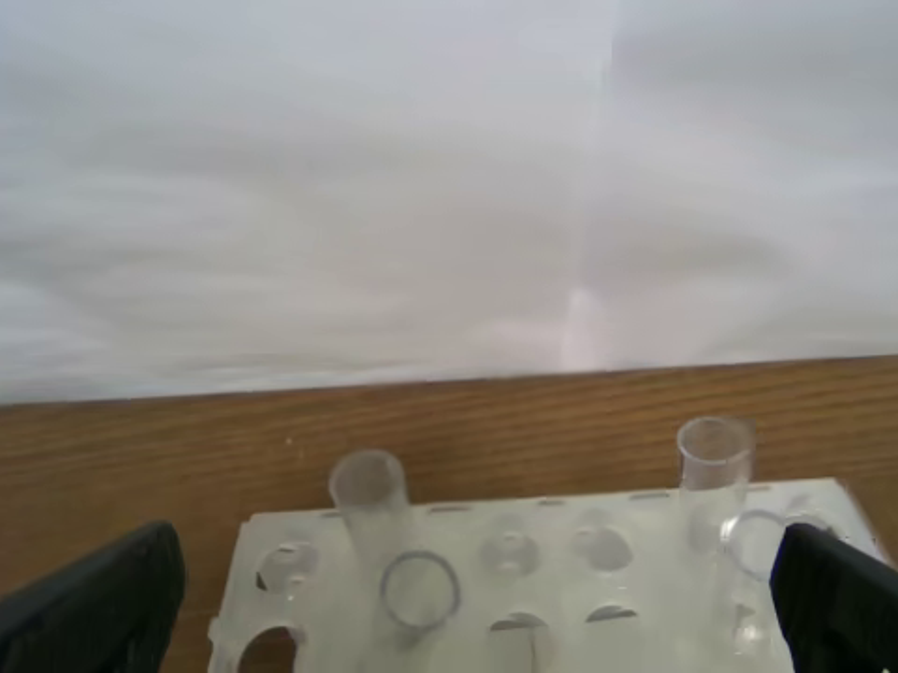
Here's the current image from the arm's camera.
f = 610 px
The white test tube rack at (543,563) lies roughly 7.6 centimetres from the fingertips.
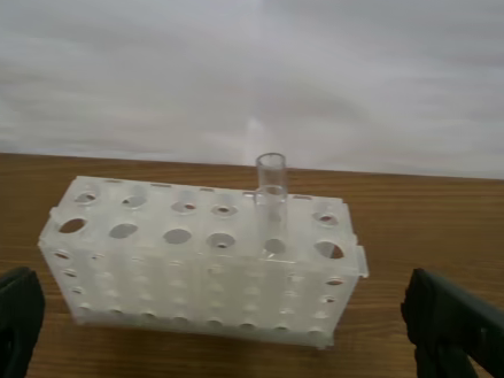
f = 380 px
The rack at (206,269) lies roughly 12.2 centimetres from the fingertips.
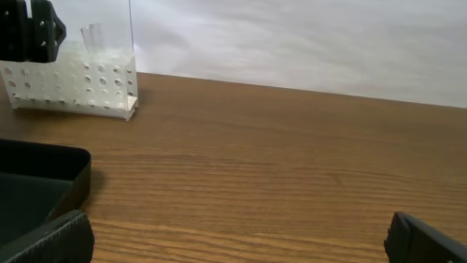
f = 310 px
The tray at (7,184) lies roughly 34.1 centimetres from the fingertips.
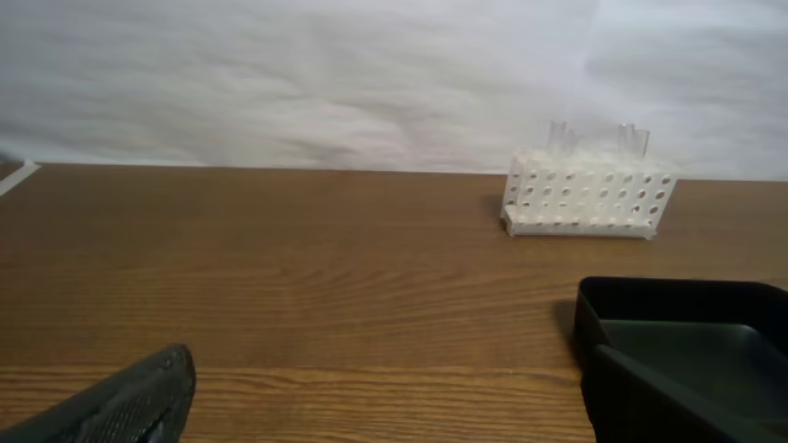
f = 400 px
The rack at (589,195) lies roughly 43.3 centimetres from the fingertips.
